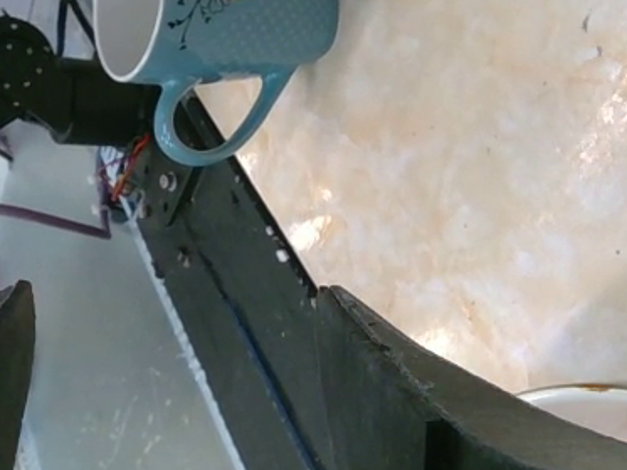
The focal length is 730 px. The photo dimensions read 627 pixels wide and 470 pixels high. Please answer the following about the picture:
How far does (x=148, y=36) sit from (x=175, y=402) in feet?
0.864

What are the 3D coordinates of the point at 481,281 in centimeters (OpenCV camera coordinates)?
(6.5, 1.8, 30.2)

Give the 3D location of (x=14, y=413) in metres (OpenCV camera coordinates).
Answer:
(-0.054, 0.032, 0.126)

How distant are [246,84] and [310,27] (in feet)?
0.293

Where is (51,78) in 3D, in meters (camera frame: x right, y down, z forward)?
(-0.173, -0.104, 0.457)

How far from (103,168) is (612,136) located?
17.27 inches

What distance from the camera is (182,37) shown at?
0.304m

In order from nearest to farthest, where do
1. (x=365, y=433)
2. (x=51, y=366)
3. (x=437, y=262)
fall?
(x=365, y=433), (x=437, y=262), (x=51, y=366)

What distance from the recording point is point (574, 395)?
189 mm

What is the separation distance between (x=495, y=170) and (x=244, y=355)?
198mm

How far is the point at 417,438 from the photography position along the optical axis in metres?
0.088

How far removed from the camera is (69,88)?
46.6 cm

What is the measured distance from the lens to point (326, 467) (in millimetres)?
377

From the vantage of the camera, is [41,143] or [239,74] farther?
[41,143]

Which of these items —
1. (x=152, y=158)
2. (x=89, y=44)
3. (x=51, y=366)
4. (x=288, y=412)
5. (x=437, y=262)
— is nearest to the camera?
(x=437, y=262)

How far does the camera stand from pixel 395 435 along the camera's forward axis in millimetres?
98

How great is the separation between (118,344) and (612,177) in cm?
42.0

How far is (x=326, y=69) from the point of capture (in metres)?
0.373

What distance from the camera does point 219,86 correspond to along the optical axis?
457 millimetres

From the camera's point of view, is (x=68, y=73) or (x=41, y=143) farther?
(x=41, y=143)

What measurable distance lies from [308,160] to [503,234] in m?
0.125

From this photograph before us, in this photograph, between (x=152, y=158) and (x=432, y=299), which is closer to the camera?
(x=432, y=299)

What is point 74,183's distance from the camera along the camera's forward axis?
649mm
